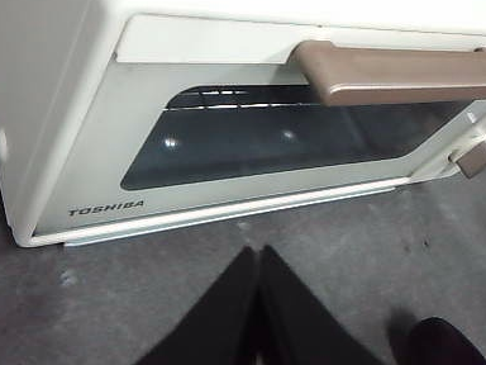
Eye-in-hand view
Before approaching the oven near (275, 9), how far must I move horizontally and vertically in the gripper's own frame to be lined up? 0.5 cm right; 3.6 cm up
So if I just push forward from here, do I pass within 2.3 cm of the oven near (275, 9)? no
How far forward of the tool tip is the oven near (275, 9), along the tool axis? 10.8 cm
